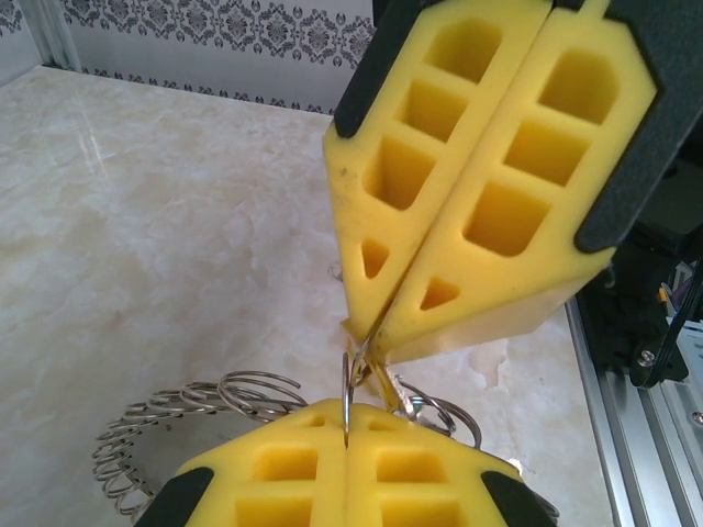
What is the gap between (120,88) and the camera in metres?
0.597

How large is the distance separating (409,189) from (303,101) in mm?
641

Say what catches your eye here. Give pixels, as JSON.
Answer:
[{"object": "thin wire", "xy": [346, 397]}, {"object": "keyring", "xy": [186, 408]}]

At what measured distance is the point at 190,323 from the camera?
0.333m

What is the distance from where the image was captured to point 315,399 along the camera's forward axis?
0.299m

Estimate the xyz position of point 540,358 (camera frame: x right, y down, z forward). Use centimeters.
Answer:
(15.5, 7.2, 33.9)

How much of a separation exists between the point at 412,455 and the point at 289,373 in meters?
0.249

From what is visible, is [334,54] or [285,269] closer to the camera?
[285,269]

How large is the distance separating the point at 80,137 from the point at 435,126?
0.550m

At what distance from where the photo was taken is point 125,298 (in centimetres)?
34.4

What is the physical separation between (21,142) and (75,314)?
284mm

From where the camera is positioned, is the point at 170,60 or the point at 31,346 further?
the point at 170,60

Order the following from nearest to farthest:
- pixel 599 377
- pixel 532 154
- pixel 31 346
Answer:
pixel 532 154
pixel 31 346
pixel 599 377

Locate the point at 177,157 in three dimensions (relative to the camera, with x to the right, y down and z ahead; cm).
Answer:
(-19.0, -12.5, 49.1)

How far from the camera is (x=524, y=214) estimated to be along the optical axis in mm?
69

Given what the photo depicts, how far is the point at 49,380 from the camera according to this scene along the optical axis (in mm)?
290

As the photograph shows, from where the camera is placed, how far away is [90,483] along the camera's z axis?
0.248 m

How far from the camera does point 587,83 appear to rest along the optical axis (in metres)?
0.069
